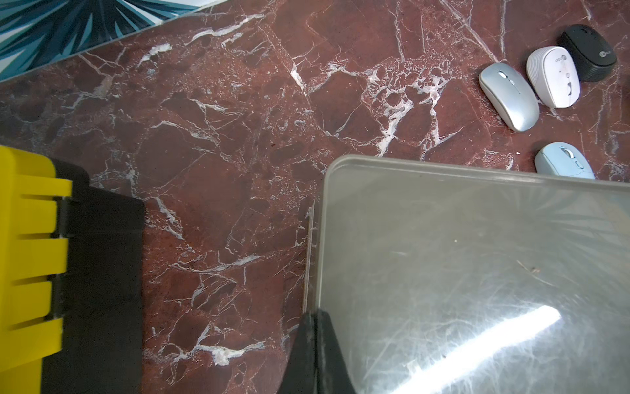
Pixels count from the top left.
Q1. Relative to the white mouse located at <552, 73>, is steering to the right a move away from or toward it?
A1. Toward

Q2. Facing the same way as the lens, would the white mouse located at <552, 73> be off to your right or left?
A2. Right

